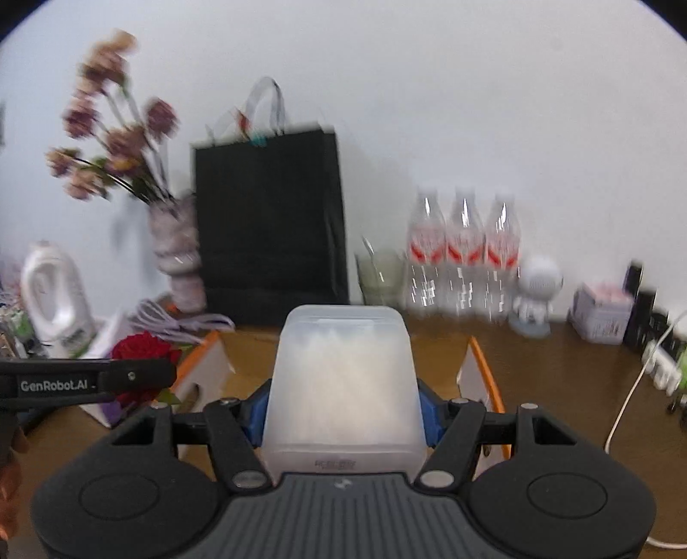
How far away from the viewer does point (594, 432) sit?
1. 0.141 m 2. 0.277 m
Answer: 2.
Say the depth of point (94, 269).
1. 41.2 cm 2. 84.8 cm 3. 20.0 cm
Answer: 2.
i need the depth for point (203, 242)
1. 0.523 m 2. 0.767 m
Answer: 1.
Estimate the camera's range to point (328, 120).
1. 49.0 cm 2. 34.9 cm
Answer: 1.
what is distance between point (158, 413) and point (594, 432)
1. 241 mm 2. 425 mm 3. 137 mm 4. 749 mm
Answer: 2.
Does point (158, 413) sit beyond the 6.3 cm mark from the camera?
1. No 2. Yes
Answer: 2.
